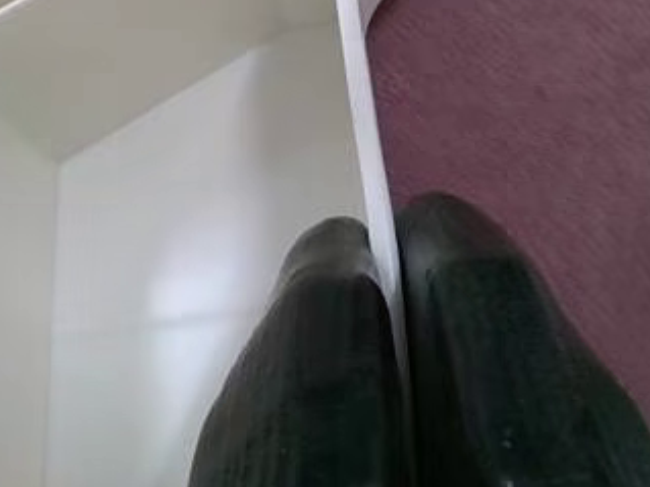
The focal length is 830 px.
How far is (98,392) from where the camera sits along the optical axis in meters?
0.145

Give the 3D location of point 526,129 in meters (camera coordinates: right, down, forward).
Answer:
(0.036, -0.020, 0.147)

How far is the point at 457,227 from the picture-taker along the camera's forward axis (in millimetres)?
80

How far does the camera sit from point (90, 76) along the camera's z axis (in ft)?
0.501

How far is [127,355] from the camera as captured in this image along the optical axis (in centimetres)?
14.6

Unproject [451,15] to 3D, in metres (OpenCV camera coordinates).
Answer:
(0.024, -0.044, 0.157)

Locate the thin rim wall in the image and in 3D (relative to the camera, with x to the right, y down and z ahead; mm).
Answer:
(363, 151), at (4, -10, 93)

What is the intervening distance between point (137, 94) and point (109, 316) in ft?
0.143

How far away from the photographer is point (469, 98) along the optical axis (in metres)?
0.150

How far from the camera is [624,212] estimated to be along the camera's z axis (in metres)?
0.139

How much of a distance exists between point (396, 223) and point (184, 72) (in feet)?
0.284

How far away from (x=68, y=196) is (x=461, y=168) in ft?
0.250

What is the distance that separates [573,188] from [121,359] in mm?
83

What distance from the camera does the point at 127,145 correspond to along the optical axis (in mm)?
164

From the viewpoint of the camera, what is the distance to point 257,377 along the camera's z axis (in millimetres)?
67
